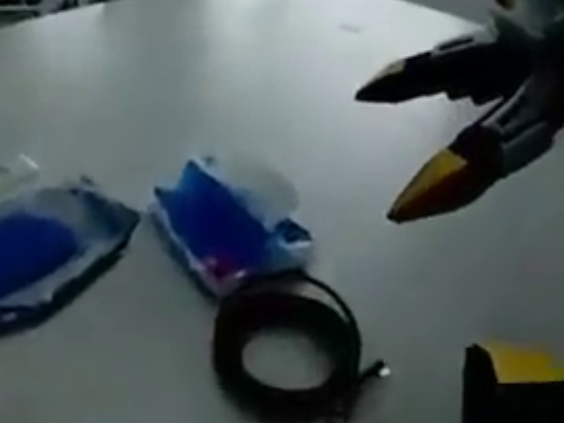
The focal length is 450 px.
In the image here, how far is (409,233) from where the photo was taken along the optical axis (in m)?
0.426

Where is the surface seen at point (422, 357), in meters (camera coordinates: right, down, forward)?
(0.107, 0.114, 0.319)

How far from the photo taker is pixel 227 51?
73.6 centimetres

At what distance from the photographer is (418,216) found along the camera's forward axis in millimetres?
249

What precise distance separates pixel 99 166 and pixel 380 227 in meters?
0.299

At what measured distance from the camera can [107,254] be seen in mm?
350

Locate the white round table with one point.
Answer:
(290, 40)

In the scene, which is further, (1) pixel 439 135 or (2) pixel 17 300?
(1) pixel 439 135

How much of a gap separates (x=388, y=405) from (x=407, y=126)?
1.322 ft

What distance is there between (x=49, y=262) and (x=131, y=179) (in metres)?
0.144

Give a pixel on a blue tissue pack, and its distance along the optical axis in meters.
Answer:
(227, 218), 0.390 meters

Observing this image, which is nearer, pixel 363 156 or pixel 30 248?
pixel 30 248

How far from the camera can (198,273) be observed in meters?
0.357

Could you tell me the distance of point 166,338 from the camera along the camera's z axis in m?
0.308

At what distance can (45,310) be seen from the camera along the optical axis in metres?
0.305

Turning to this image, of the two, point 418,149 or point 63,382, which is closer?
point 63,382

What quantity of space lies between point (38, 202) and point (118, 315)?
0.148 metres

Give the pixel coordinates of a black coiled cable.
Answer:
[286,344]

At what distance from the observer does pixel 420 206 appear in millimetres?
245

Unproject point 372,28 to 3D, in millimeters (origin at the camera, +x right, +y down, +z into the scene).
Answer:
(215, -417, 956)
